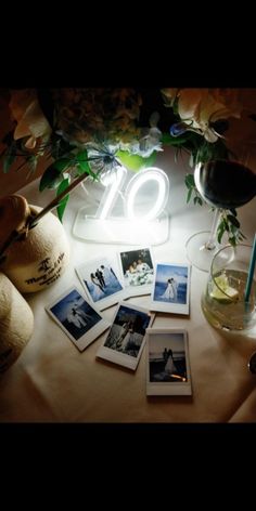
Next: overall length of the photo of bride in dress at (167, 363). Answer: 8.0 cm
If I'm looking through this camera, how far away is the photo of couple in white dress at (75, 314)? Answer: 63.0 cm
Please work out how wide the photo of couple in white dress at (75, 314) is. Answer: 5.5 cm
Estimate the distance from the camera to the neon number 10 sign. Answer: 71.6 cm
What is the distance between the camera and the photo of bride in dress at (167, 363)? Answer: 58.4 cm
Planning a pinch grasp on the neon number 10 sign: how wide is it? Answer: 15.9 cm
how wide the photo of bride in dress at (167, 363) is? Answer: 5.1 cm
